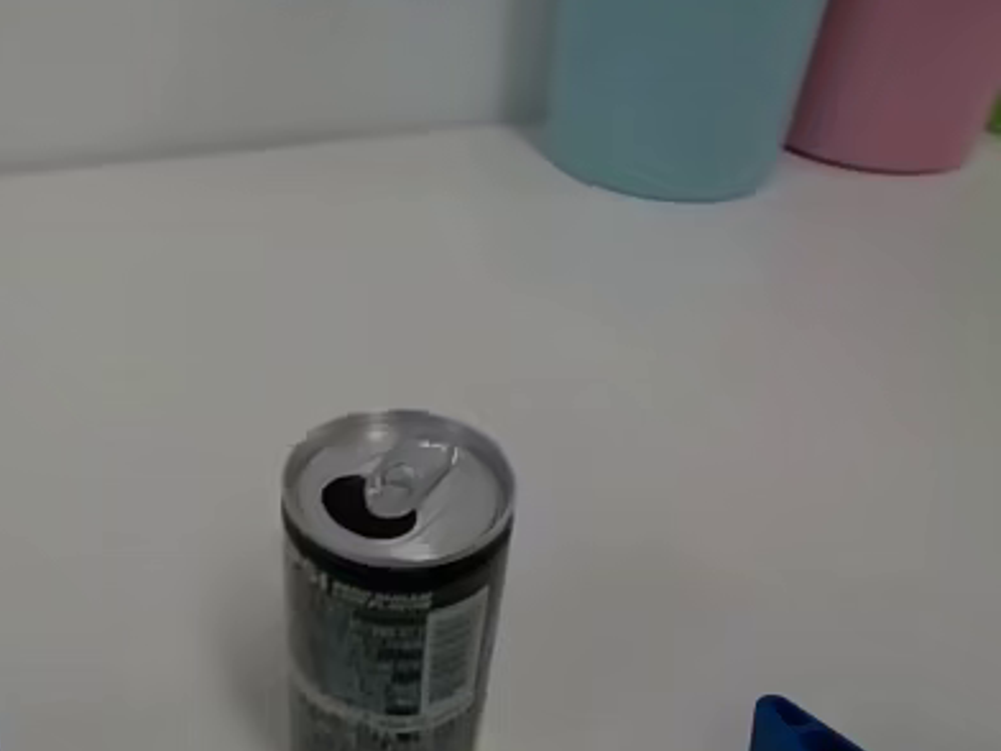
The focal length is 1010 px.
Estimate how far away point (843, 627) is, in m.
0.332
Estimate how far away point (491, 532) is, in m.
0.215
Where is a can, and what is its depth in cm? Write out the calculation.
Pixel: (399, 627)
Endpoints: (287, 620), (496, 620)
Apparent size = 496 − 287 = 209 px
Actual size ≈ 4.9 cm
Distance = focal length × actual size ÷ apparent size = 1010 × 4.9 ÷ 209 = 23.7 cm
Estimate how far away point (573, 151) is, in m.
0.617
